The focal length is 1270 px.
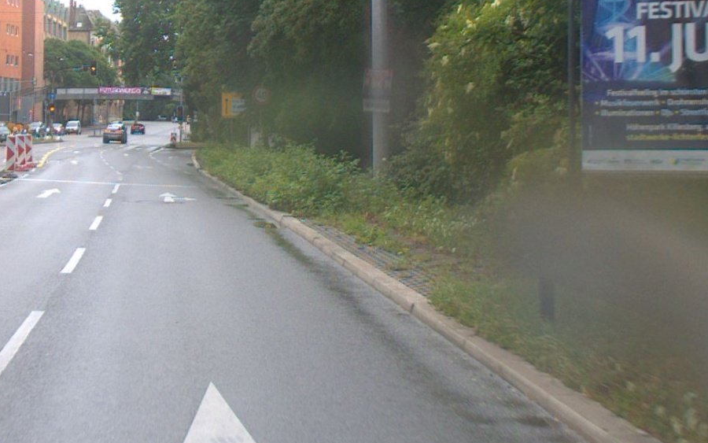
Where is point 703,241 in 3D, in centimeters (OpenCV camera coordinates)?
(427, 21, 1618)

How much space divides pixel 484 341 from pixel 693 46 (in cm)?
442

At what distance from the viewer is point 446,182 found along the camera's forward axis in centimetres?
2421

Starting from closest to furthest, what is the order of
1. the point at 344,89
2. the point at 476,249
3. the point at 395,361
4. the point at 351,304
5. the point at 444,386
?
the point at 444,386, the point at 395,361, the point at 351,304, the point at 476,249, the point at 344,89

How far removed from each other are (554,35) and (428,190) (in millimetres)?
6458

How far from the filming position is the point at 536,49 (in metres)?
18.4

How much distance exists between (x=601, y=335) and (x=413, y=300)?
10.8 feet

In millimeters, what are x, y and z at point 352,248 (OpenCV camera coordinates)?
(-19, 325, 16622)

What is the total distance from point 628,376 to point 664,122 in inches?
210

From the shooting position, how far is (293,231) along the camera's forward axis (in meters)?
20.2

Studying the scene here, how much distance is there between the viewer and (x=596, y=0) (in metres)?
12.4

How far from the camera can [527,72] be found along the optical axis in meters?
19.2

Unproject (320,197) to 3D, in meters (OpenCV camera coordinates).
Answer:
(-0.61, -0.40, 23.12)

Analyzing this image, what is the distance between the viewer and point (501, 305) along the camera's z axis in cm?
1004

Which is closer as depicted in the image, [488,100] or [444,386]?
[444,386]

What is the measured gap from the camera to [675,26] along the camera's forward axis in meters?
12.2

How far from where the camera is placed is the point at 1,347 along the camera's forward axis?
8885mm

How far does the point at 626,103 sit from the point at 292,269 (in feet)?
13.8

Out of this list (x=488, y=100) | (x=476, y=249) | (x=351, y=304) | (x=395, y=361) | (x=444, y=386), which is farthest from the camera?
(x=488, y=100)

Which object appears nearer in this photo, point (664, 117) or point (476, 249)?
point (664, 117)

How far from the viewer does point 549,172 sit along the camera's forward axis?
15.7 meters

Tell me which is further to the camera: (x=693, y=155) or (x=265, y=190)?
(x=265, y=190)

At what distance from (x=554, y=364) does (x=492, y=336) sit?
1.18m
